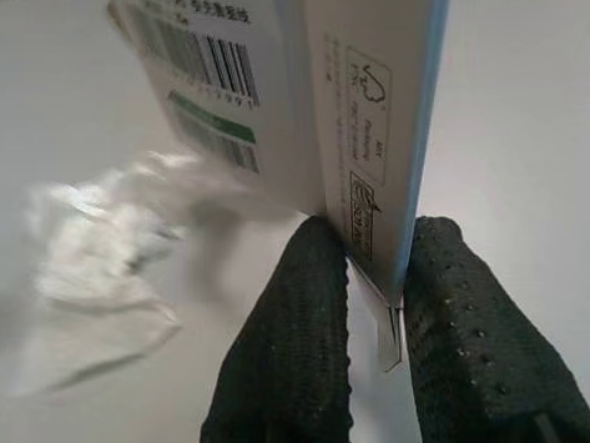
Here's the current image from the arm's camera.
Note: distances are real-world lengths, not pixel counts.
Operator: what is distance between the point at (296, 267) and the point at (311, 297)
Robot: roughly 0.7 cm
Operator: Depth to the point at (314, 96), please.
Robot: roughly 8.4 cm
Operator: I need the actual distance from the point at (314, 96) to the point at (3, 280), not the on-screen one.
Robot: roughly 16.2 cm
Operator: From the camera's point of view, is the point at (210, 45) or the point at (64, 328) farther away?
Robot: the point at (64, 328)
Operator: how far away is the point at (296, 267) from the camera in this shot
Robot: roughly 7.8 cm
